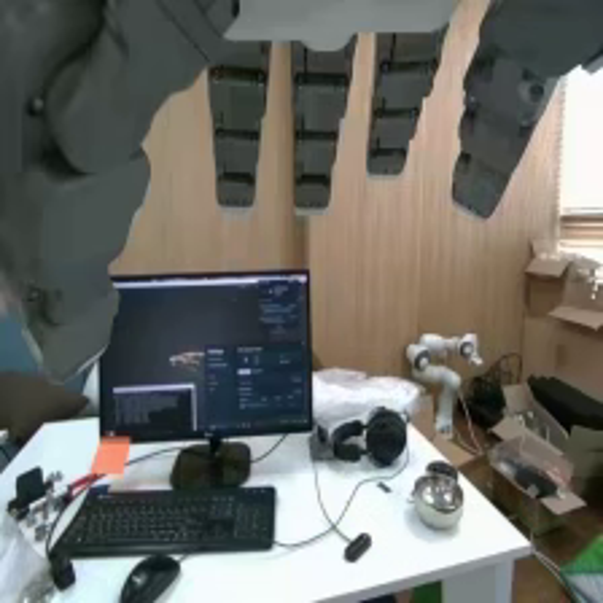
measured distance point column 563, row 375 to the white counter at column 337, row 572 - 2.89 m.
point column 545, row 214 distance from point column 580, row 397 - 1.42 m.
